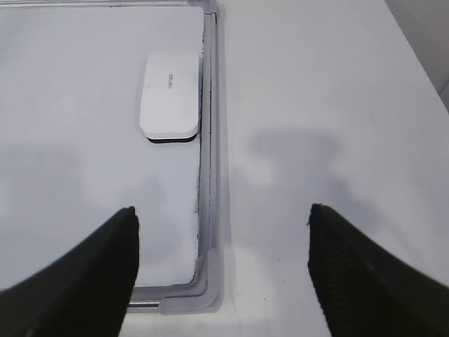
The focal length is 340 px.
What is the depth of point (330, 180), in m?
0.358
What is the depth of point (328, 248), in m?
0.102
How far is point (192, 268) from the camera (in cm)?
30.1
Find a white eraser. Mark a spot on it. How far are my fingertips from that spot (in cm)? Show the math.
Where the fingertips would meet: at (222, 227), depth ≈ 12.1 cm
White eraser: at (170, 94), depth ≈ 39.0 cm
Ahead = object depth - fingertip depth = 39.0 - 12.1 = 26.9 cm
Right of the fingertips ≈ -6.1 cm
Down from the fingertips ≈ -9.5 cm
Distance = √(ahead² + right² + down²) = √(26.9² + (-6.1)² + (-9.5)²) = 29.2 cm
